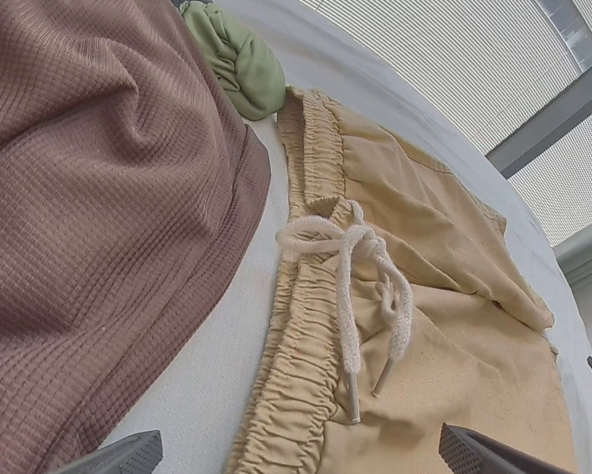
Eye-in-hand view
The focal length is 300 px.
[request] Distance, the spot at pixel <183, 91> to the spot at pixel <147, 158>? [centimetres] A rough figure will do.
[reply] 5 cm.
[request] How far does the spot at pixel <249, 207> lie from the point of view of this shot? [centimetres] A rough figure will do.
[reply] 17 cm.
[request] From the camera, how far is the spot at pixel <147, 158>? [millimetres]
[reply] 119 mm.
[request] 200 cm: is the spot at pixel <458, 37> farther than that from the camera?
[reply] No.
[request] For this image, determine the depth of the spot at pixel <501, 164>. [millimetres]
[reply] 1246 mm.
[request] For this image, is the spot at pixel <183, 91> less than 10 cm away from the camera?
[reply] No.
